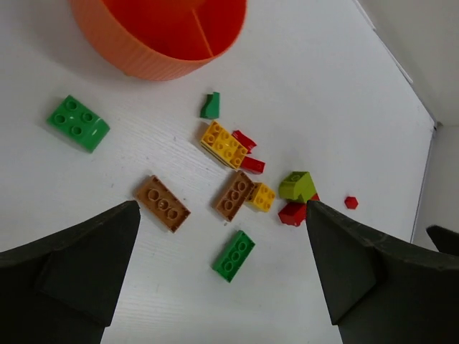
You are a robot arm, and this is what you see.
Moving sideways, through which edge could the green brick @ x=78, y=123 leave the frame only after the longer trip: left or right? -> Right
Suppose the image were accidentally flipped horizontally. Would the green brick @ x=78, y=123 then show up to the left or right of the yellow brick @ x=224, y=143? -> Right
